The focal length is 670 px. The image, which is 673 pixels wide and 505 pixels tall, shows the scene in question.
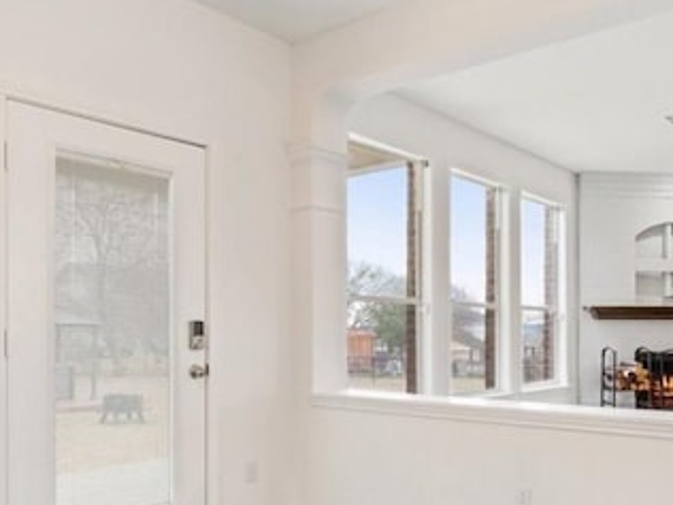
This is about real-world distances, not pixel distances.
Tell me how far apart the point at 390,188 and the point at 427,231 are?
420 millimetres

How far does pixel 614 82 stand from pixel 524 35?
5.35 ft

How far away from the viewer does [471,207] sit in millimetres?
5780

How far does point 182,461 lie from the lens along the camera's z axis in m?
3.39

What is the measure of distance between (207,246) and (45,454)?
1.19 metres

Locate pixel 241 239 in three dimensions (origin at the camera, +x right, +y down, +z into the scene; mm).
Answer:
(-473, -56, 3727)

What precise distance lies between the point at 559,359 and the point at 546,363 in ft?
0.59

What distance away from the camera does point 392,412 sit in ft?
11.0

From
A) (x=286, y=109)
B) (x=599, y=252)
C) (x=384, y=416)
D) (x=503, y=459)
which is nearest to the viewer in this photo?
(x=503, y=459)

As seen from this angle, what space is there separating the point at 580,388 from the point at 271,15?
5.01m

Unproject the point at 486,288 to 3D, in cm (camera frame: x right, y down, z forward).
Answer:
(134, 32, 586)

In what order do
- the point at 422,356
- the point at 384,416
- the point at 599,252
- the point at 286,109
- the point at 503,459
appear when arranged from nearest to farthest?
the point at 503,459, the point at 384,416, the point at 286,109, the point at 422,356, the point at 599,252

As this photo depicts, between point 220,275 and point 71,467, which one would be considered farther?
point 220,275

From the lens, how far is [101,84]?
10.8 feet

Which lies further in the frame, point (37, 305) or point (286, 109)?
point (286, 109)

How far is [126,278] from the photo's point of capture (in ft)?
10.8

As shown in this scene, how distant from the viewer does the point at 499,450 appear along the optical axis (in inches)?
115

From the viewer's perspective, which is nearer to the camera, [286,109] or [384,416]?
[384,416]

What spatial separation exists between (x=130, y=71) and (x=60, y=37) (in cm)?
30

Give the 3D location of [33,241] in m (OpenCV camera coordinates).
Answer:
(-1.20, -0.03, 3.04)

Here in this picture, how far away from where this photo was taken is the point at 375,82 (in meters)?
3.66

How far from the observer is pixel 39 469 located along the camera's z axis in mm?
2955

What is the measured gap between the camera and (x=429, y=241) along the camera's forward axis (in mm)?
5128
